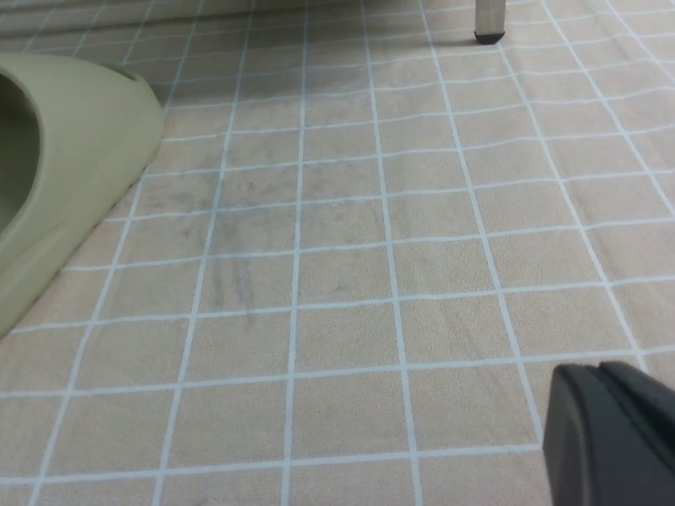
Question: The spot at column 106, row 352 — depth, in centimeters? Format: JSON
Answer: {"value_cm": 30.2}

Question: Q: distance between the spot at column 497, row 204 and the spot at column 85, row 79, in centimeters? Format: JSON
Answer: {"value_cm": 24.9}

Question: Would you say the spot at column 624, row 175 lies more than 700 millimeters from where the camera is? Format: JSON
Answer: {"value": false}

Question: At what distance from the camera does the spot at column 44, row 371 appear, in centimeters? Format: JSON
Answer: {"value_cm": 29.7}

